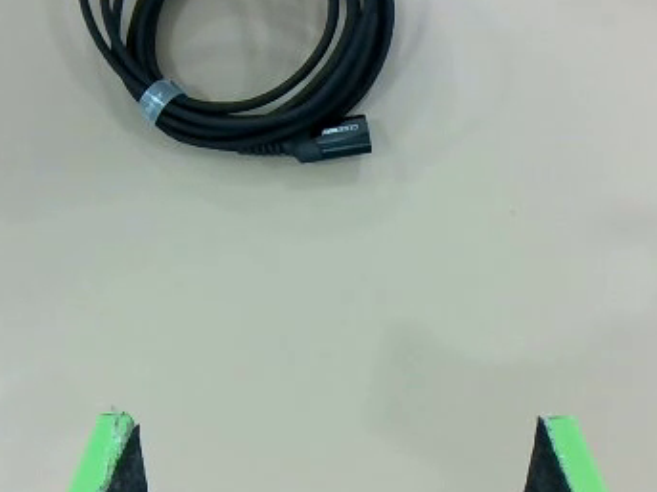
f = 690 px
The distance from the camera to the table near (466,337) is 29.7 centimeters.
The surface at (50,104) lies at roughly 29.5 centimeters from the camera.
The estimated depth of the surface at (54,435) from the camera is 28.5 centimeters.
